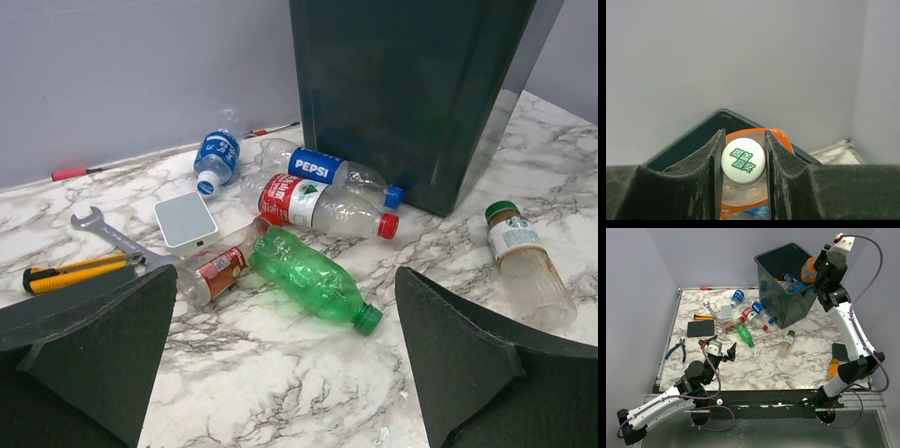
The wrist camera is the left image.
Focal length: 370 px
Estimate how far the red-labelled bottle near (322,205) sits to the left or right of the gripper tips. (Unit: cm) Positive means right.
3.4
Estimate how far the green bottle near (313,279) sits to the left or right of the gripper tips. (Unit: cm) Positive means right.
1.9
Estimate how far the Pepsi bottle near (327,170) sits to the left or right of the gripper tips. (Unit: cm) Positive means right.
4.3
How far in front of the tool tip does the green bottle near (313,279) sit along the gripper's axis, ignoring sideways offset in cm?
12.6
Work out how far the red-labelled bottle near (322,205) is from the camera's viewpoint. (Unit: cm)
47.6
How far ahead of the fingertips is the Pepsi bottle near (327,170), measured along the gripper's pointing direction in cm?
31.8
